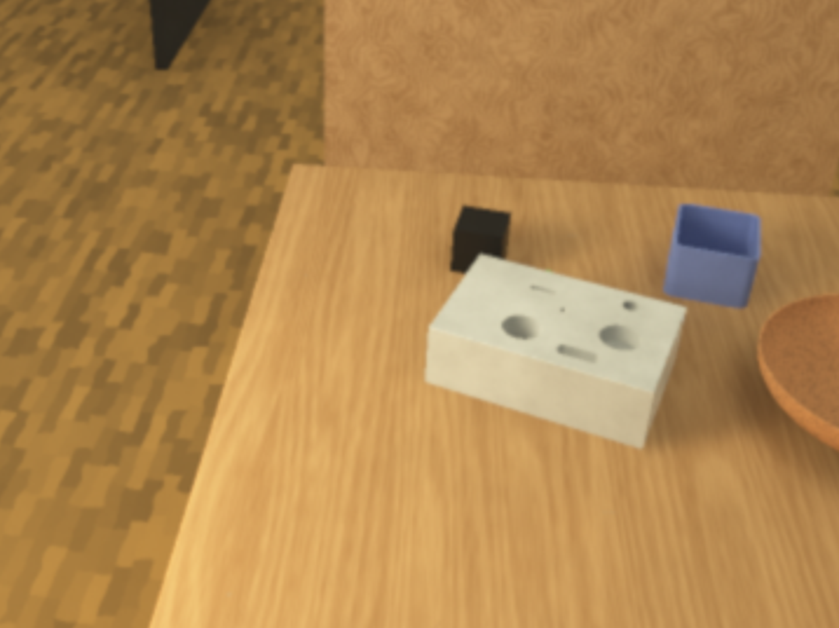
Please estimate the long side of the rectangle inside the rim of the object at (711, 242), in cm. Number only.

6.4

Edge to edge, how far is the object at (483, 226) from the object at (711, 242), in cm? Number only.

12.3

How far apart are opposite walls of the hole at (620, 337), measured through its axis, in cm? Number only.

2.8

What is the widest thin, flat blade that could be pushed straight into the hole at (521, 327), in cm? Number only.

2.7

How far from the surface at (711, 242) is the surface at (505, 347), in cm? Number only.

26.6

